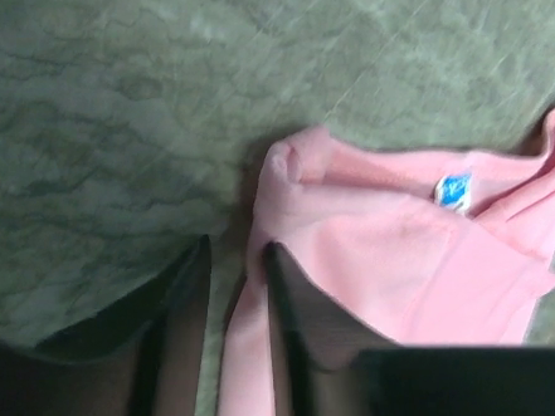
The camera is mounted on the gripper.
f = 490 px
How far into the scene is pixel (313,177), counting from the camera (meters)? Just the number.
0.164
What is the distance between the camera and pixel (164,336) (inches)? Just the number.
3.4
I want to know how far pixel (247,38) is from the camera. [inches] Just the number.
5.2
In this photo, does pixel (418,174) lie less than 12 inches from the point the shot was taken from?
yes
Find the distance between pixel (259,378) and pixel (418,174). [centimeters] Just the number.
10.1
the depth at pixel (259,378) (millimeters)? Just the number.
182
